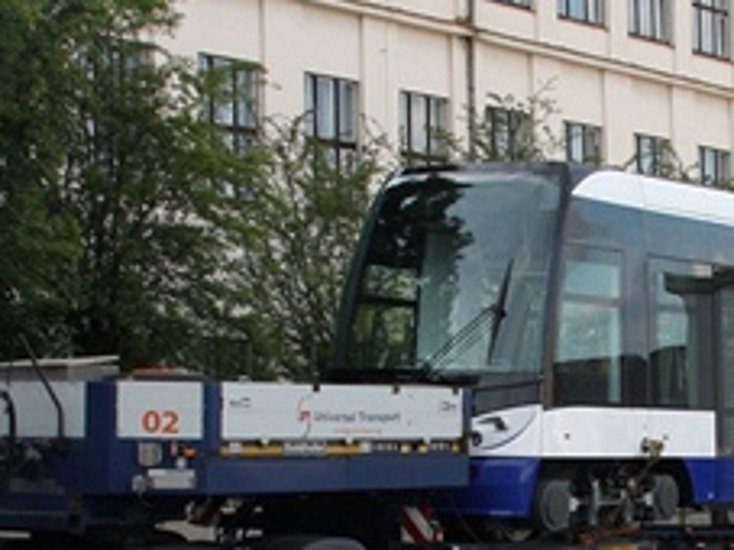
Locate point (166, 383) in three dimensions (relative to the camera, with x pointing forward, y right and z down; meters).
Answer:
(13.15, -1.35, 0.73)

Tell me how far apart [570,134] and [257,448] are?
26.2 metres

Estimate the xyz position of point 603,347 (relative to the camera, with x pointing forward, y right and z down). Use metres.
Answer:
(16.56, 2.01, 0.62)

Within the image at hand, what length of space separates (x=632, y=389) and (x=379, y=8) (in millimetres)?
18878

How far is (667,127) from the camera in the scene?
42463 millimetres

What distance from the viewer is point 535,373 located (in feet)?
51.9

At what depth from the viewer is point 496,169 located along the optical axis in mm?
16681

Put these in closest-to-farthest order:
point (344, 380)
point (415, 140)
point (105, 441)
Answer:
point (105, 441), point (344, 380), point (415, 140)

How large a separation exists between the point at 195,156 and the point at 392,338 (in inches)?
245

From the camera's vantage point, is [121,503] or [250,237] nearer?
[121,503]

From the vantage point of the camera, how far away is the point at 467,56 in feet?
120

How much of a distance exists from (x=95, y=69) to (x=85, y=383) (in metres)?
8.91

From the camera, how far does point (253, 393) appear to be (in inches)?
535

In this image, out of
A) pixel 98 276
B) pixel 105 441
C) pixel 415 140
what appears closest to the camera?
pixel 105 441

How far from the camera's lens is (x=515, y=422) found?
15.7 m

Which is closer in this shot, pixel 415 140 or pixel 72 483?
pixel 72 483

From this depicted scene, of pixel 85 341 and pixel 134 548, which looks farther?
pixel 85 341

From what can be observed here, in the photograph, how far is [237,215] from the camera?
935 inches

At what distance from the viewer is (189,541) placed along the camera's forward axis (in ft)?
45.7

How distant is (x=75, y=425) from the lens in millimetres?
13146

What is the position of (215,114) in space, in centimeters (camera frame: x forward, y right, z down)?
(2405, -186, -196)

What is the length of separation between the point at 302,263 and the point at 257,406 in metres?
12.4

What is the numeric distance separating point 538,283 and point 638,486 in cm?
234
